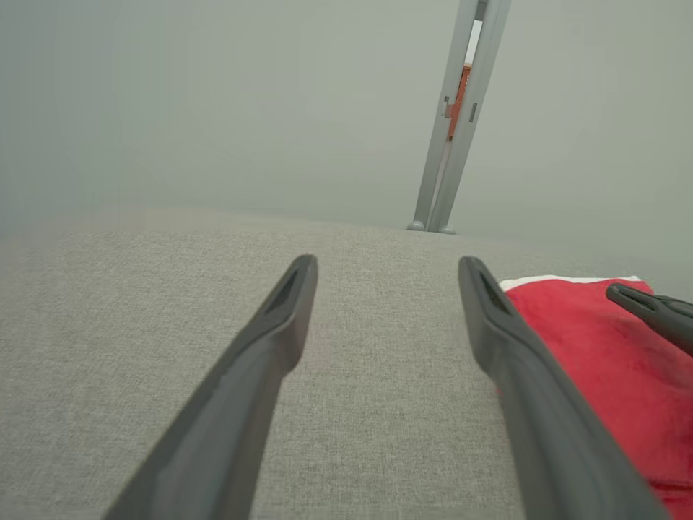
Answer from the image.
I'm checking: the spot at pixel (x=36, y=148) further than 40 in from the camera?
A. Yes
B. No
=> B. No
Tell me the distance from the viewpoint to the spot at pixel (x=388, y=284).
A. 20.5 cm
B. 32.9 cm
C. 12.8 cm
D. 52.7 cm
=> B. 32.9 cm
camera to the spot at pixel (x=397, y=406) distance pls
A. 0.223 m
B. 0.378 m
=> A. 0.223 m
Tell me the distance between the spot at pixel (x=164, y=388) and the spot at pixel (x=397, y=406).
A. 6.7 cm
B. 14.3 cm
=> B. 14.3 cm
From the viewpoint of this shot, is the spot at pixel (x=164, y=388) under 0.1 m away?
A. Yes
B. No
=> B. No
